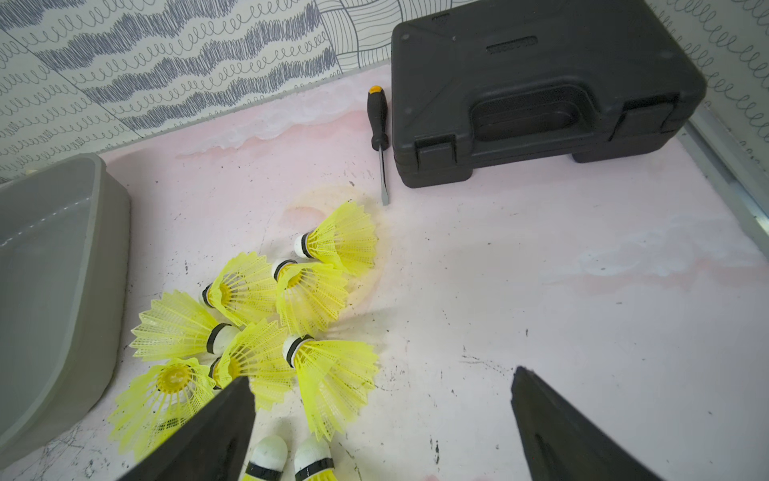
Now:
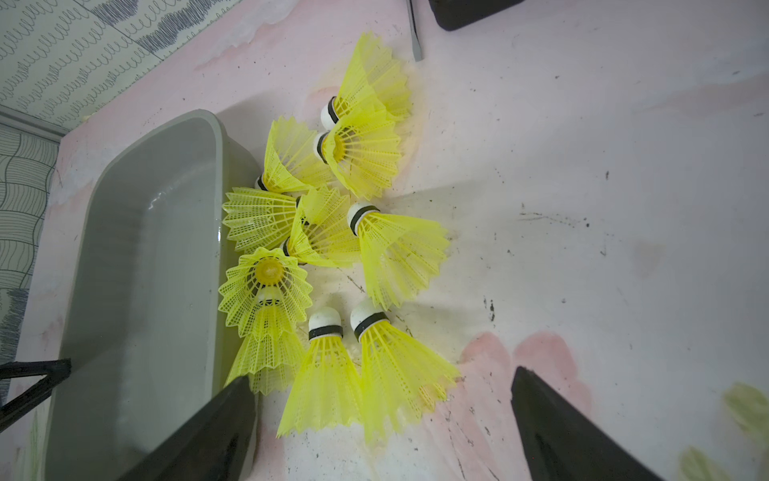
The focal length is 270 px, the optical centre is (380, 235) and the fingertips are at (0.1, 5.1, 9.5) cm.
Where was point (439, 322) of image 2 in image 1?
[388, 461]
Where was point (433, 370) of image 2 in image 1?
out of view
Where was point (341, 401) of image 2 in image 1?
out of view
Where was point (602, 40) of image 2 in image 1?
[520, 223]
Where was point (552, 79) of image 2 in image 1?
[486, 244]
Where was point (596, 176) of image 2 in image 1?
[519, 332]
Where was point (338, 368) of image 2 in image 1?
out of view
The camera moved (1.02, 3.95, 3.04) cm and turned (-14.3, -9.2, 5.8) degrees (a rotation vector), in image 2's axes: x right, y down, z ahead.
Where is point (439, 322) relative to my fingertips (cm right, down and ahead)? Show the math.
Same point in image 1: (388, 461)
Lens distortion: small, but non-square pixels can throw off triangulation
Depth ≈ 19.0 cm
Right of the camera ≈ 4.1 cm
Down from the camera ≈ 5.7 cm
From the fingertips = (right, down, depth) - fingertips = (4.1, 5.7, 19.0) - (0.1, 5.1, 9.5) = (4.0, 0.6, 9.5) cm
Would closing now pinch that exact spot? no
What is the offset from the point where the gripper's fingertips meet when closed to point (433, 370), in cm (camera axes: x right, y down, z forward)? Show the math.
Same point in image 1: out of view, so can't triangulate
Depth ≈ 16.8 cm
Right of the camera ≈ 3.3 cm
Down from the camera ≈ 7.9 cm
From the fingertips = (right, down, depth) - fingertips = (3.3, 7.9, 16.8) - (0.1, 5.1, 9.5) = (3.2, 2.8, 7.3) cm
Would closing now pinch that exact spot? no
